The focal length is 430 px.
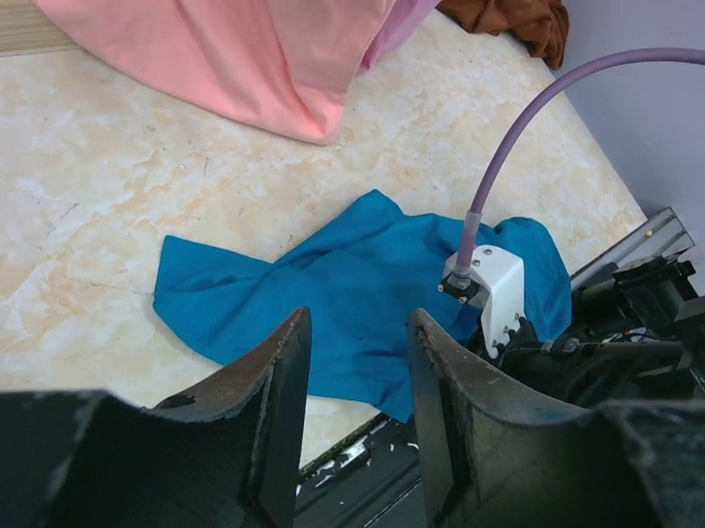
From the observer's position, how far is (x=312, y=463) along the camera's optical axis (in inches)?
14.33

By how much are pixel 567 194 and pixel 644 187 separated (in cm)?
20.7

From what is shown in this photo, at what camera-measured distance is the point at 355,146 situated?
0.496m

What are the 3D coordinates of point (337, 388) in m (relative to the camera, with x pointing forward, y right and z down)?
(0.376, -0.018, 0.109)

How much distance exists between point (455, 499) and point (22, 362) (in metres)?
0.351

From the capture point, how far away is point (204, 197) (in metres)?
0.405

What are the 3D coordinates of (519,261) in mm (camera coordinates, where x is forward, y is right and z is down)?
(317, 119, -3)

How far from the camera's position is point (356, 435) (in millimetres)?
386

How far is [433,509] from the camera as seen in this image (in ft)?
0.332

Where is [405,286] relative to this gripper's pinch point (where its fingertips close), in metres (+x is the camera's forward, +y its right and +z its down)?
(0.266, 0.045, 0.002)

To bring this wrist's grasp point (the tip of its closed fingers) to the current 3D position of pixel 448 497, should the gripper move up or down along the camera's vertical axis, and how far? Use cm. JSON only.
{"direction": "down", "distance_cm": 2.6}

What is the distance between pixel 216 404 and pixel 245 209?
1.198ft

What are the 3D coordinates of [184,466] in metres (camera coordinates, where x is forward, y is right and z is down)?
(0.053, -0.021, 0.025)

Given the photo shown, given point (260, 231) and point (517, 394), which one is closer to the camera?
point (517, 394)

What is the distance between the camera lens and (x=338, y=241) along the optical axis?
422 mm

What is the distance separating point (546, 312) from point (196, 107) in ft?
1.429

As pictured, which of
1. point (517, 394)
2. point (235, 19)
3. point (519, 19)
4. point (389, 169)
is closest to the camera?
point (517, 394)

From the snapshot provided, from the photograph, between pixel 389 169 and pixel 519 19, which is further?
pixel 519 19

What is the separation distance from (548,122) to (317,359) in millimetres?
535

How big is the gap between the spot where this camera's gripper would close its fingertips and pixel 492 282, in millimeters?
175

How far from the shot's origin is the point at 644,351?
0.254 meters

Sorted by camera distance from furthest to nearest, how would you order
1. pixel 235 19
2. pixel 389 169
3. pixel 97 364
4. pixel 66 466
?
pixel 389 169, pixel 235 19, pixel 97 364, pixel 66 466

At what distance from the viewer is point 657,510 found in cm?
3.0

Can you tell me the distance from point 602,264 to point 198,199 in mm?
532

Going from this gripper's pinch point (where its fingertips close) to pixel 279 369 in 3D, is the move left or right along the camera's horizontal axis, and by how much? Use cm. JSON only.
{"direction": "left", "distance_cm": 1.8}

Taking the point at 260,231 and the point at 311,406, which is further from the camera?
the point at 260,231

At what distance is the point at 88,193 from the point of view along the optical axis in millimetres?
366
